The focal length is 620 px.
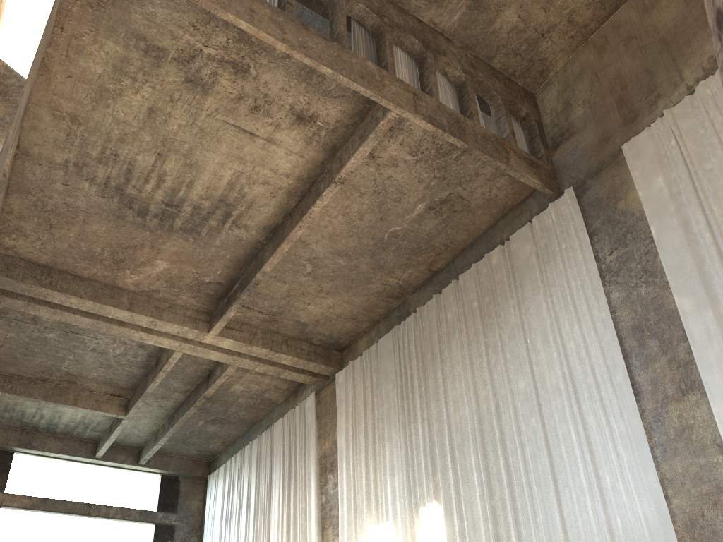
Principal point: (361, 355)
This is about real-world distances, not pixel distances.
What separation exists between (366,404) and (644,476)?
23.8 ft

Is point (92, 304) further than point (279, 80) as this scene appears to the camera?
Yes

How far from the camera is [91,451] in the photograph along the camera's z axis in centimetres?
2065

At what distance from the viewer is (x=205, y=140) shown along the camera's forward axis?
33.4 feet

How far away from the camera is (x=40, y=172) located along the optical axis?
34.9 feet

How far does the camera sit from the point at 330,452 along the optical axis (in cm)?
1549

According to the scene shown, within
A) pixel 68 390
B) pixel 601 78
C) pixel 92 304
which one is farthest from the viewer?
pixel 68 390

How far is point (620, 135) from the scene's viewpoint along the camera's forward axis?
10.1 meters

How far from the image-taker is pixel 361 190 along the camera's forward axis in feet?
37.1

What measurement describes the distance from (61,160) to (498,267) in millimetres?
7851

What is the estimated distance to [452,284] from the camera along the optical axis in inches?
496

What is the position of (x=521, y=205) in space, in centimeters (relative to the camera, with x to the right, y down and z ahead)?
(302, -283, 1173)

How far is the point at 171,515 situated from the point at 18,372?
7.54 meters

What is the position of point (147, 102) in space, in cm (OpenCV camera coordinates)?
(-329, -387, 953)

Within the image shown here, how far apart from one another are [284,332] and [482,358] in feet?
19.1

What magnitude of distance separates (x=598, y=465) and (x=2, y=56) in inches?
332

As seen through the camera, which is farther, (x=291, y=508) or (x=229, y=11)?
(x=291, y=508)

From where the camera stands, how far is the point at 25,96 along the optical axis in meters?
5.99

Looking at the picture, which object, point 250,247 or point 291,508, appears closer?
point 250,247

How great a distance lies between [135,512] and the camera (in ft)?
68.5

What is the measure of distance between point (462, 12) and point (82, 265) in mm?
8805

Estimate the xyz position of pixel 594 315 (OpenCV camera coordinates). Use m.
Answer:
(3.54, -0.60, 9.42)

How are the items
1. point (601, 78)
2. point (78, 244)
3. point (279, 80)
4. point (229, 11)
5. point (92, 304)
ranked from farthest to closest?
point (92, 304) > point (78, 244) > point (601, 78) > point (279, 80) > point (229, 11)
